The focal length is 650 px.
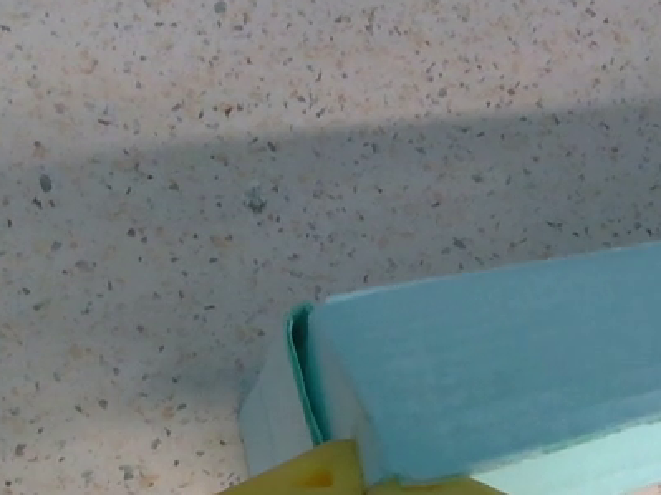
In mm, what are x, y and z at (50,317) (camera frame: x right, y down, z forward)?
(-82, 20, 191)

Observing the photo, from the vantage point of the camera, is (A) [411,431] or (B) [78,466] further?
(B) [78,466]

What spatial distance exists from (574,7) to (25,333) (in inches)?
9.45

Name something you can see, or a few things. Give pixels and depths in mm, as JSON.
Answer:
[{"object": "paper box", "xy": [605, 363], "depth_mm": 103}]

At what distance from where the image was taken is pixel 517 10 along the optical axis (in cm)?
25.7

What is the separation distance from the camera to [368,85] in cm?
23.3

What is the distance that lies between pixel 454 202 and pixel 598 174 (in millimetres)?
64

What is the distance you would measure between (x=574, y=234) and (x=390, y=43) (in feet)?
0.33

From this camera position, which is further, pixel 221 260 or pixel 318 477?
pixel 221 260

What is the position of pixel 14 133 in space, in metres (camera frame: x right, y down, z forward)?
(-0.097, -0.035, 0.201)

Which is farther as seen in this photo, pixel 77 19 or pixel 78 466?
pixel 77 19

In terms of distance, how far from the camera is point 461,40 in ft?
0.81

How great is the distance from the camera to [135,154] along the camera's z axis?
0.21 m

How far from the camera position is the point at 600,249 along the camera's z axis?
240mm

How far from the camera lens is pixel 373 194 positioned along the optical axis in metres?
0.22

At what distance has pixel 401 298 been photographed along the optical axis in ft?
0.36

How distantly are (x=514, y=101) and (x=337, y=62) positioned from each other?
0.07 m

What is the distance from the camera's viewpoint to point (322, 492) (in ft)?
0.25
